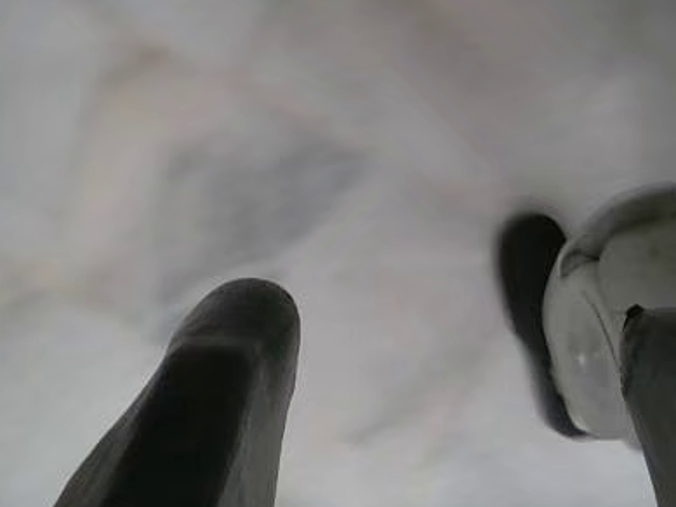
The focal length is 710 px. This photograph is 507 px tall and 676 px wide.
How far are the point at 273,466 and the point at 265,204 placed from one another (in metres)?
0.573

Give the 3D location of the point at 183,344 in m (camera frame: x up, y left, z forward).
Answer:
(-0.010, 0.016, 0.078)

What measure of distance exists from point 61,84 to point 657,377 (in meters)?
0.781

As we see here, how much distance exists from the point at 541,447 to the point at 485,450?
0.050 metres

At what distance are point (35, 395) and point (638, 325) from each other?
2.611 ft

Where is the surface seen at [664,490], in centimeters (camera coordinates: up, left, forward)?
(-3.0, -4.1, 8.6)

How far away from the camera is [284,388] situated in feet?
0.304

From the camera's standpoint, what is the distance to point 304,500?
68.6 cm

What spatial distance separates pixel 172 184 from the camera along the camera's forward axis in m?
0.689

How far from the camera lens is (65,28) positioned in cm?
77.4

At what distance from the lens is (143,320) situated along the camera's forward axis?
2.355ft

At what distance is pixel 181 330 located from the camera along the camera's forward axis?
0.083 metres

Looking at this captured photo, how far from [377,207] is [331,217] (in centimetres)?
4.4

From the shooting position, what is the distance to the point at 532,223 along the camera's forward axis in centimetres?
60.0

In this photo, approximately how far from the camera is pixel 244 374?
7.1 cm

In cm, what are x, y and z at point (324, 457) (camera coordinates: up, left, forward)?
(-19.4, 1.2, 67.4)

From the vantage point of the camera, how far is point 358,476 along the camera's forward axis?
669mm
